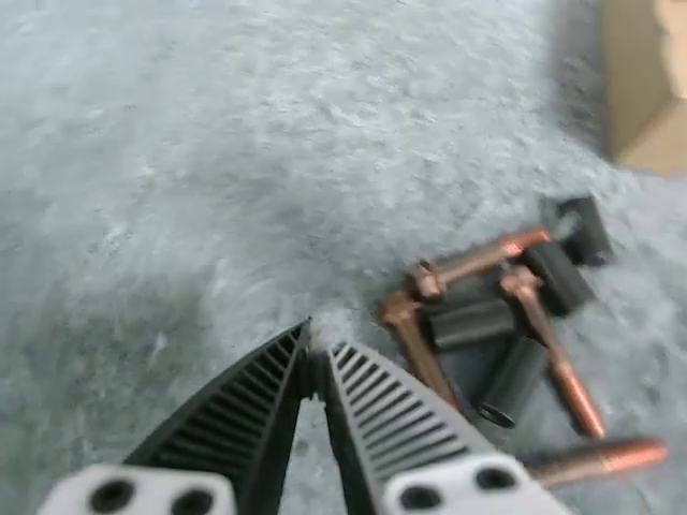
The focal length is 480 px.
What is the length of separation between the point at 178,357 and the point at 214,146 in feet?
0.358

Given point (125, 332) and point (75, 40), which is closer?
point (125, 332)

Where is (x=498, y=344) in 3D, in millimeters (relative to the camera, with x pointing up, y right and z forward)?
(-38, 67, 211)

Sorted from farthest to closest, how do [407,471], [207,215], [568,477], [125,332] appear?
[207,215], [125,332], [568,477], [407,471]

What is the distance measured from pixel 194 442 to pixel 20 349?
0.154 meters

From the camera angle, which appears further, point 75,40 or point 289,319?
point 75,40

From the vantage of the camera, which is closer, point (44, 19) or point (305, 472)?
point (305, 472)

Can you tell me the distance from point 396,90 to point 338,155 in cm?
5.6

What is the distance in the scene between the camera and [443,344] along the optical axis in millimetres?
197

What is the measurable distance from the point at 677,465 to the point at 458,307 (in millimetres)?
105

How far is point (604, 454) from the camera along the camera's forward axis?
0.614 ft

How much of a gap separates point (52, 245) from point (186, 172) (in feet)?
0.224

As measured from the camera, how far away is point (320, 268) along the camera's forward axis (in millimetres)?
222

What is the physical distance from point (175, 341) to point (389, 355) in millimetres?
90

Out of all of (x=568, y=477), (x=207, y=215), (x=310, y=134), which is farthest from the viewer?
(x=310, y=134)

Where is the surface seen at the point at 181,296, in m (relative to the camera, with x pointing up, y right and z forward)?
(-0.017, -0.071, 0.213)

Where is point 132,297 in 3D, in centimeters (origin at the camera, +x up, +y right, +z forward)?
(-1.8, -9.2, 21.1)

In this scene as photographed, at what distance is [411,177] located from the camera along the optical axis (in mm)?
246

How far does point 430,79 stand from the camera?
27.6 cm

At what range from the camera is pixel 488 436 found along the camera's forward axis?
0.196 metres

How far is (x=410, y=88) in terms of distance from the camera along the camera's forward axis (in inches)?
10.73

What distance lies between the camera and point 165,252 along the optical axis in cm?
22.1

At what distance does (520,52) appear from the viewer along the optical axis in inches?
11.42
